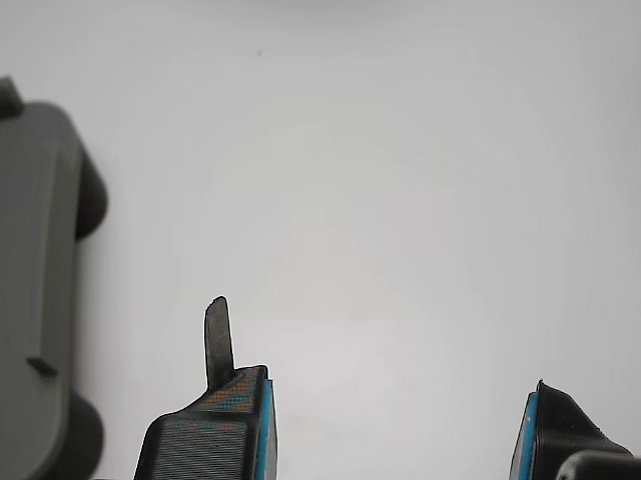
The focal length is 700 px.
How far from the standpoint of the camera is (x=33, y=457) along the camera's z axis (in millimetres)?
216
